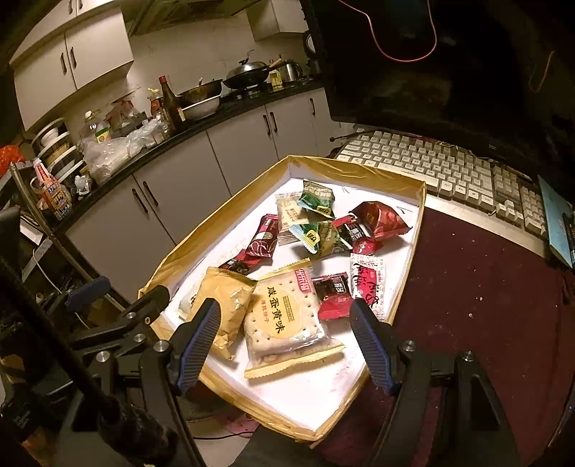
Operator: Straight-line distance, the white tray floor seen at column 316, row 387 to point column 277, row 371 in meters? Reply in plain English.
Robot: The distance of the white tray floor seen at column 316, row 387 from point column 277, row 371 is about 0.03 m.
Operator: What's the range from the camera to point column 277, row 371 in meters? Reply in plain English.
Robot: By my estimate, point column 277, row 371 is 0.16 m from the camera.
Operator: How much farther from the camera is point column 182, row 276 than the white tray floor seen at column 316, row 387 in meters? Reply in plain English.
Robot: The additional distance from the camera to point column 182, row 276, beyond the white tray floor seen at column 316, row 387, is 0.10 m.
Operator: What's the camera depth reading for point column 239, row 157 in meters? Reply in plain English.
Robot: From the lens, point column 239, row 157 is about 1.04 m away.
